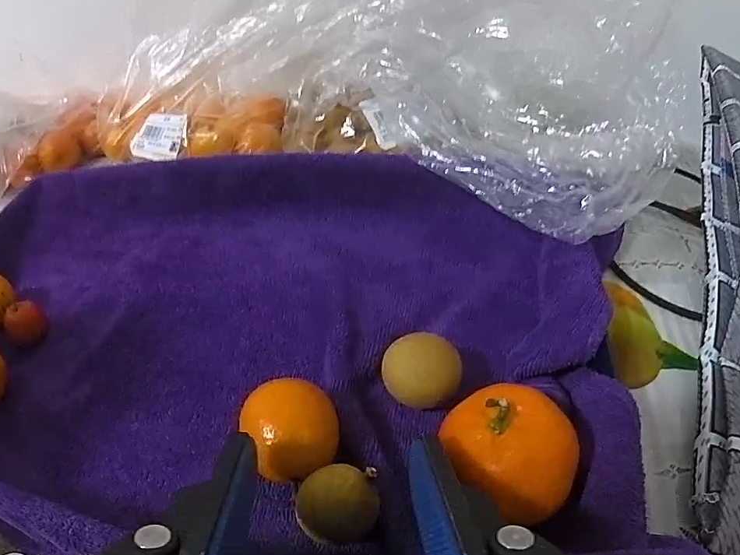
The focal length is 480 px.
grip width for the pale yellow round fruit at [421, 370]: 2.7 centimeters
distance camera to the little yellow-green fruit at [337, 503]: 12.3 centimeters
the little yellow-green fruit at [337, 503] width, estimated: 2.3 centimeters
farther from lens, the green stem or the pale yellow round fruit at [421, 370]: the pale yellow round fruit
